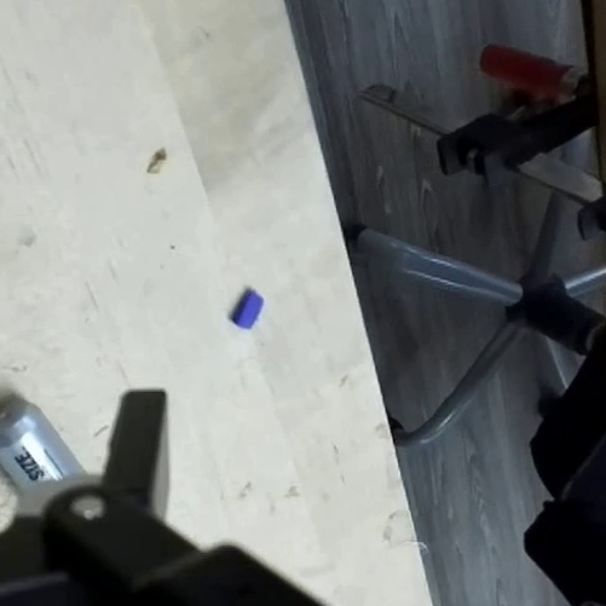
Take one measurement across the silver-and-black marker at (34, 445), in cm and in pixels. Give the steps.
Real span ~ 2.1 cm
Endpoints: (4, 469), (55, 430)
Apparent span = sqrt((55 - 4)**2 + (469 - 430)**2) = 64 px
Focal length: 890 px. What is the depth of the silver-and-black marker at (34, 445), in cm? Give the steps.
Distance = focal length * real span / apparent span = 890 * 2.1 / 64 = 29.2 cm
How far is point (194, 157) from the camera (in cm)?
29.4
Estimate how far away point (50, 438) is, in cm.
30.0
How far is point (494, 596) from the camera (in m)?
1.863
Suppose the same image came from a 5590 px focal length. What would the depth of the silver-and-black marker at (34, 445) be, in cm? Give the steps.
Distance = focal length * real span / apparent span = 5590 * 2.1 / 64 = 183.4 cm
